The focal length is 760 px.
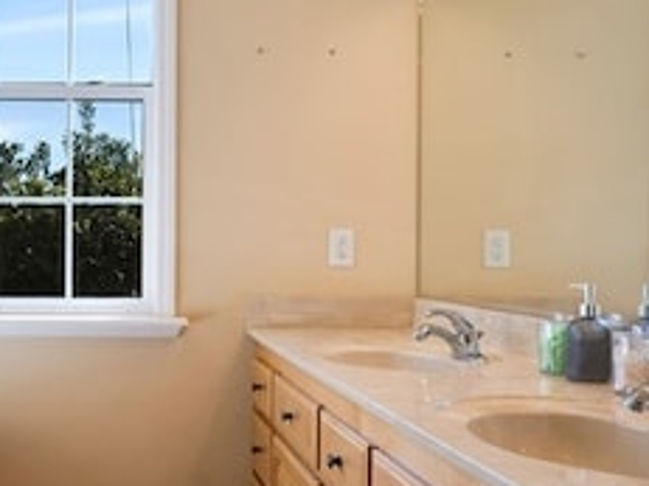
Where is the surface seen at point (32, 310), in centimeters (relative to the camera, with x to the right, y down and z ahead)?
(-95, 22, 233)

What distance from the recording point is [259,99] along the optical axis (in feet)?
8.14

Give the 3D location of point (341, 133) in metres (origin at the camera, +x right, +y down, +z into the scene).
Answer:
(0.02, -0.35, 2.56)

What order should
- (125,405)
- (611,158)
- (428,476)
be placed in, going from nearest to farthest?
1. (428,476)
2. (611,158)
3. (125,405)

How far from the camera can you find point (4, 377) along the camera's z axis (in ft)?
7.29

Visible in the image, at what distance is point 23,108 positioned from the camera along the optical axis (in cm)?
234

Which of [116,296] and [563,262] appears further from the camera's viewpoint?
[116,296]

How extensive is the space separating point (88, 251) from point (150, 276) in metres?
0.22

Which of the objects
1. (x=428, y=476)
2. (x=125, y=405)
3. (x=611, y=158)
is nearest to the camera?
(x=428, y=476)

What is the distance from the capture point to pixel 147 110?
2.43 meters

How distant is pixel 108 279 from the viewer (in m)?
2.42

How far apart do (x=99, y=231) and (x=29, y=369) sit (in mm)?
503

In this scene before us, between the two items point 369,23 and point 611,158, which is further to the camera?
point 369,23

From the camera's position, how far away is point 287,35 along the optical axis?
2.51 m

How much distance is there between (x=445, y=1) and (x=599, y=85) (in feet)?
2.67

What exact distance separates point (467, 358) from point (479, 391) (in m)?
0.50

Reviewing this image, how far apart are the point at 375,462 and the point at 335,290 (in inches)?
45.6

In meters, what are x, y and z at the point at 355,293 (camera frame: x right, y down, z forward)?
(0.07, 0.17, 2.57)

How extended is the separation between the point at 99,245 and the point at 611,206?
1440 millimetres

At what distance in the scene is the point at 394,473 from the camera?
133cm

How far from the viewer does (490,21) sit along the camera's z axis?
7.50 feet

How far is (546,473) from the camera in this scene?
3.42 ft

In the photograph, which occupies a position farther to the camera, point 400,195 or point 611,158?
point 400,195
